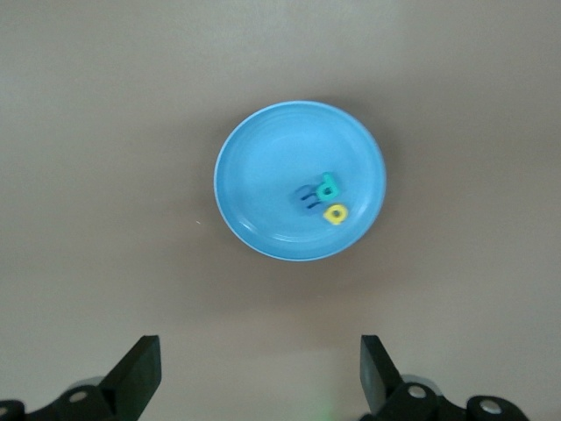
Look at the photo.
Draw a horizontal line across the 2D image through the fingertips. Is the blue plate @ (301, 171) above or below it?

Above.

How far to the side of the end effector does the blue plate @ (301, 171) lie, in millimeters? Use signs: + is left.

-31

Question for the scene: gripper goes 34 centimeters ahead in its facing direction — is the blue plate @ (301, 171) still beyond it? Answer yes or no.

No.

